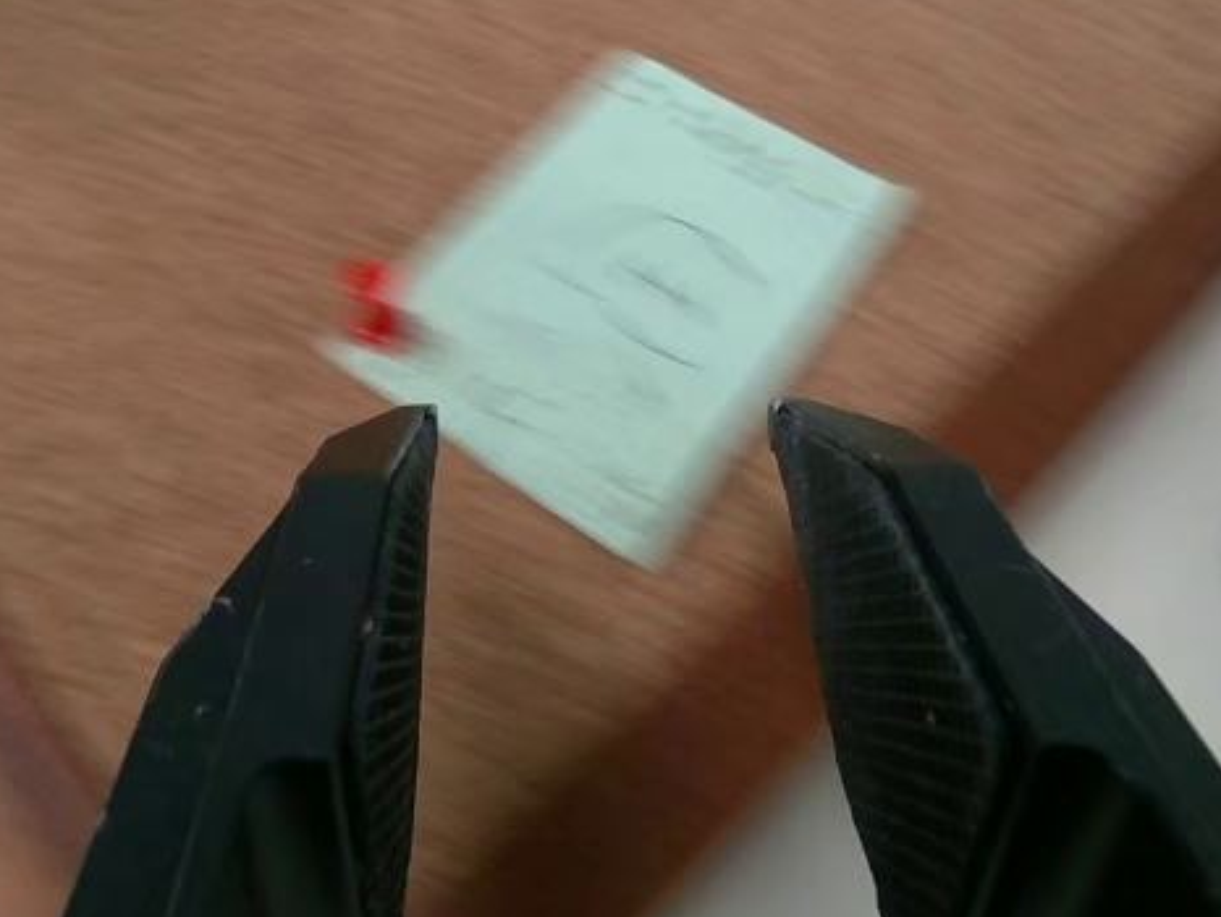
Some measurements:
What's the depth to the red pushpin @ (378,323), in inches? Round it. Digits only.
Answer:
6
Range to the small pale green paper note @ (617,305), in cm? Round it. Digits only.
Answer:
15
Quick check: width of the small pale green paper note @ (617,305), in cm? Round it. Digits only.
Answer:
5
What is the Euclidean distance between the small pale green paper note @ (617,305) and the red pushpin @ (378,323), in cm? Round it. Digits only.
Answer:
3
